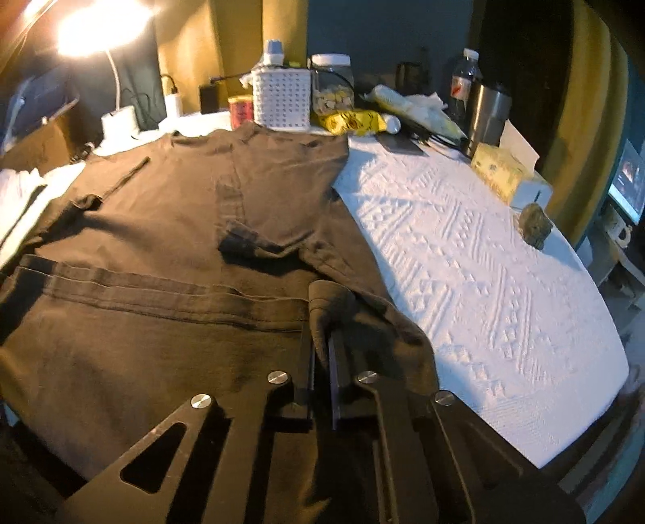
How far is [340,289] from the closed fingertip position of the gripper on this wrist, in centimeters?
2.5

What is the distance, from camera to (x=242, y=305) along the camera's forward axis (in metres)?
0.14

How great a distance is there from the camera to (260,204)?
0.691 ft

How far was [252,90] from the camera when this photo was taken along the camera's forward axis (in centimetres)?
40.7

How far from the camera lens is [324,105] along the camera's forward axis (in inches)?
14.01

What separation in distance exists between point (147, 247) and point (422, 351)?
21.6 centimetres

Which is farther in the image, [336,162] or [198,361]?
[336,162]

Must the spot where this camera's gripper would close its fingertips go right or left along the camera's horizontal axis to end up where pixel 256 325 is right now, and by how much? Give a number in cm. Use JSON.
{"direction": "left", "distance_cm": 3.6}

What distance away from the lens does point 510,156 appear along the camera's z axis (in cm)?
26.4

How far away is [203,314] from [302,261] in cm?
7.3

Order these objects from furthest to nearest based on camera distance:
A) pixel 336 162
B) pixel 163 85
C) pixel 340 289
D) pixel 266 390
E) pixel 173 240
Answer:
pixel 163 85 > pixel 336 162 > pixel 173 240 > pixel 340 289 > pixel 266 390

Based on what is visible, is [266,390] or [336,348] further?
[336,348]

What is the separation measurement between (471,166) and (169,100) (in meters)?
0.59

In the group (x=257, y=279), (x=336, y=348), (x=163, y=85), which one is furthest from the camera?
(x=163, y=85)

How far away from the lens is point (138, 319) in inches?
4.93

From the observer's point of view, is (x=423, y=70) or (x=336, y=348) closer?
(x=336, y=348)

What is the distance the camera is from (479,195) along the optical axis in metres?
0.27

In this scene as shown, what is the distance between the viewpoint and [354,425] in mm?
63

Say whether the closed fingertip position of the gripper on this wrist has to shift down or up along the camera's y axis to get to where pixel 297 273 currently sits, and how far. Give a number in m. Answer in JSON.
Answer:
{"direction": "up", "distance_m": 0.030}

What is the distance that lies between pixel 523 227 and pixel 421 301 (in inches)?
7.83

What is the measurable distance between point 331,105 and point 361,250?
0.31 m

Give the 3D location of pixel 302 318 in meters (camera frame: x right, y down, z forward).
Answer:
(-0.010, 0.031, 0.135)

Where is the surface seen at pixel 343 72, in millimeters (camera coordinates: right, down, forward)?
(39, -311, 317)

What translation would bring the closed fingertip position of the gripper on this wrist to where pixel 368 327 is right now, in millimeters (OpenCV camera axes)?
(26, 0, 5)

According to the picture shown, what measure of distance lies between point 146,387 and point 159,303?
0.187 feet

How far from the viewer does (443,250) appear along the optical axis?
19.4 centimetres

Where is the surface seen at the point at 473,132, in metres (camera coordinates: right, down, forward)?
(0.283, -0.240, 0.343)
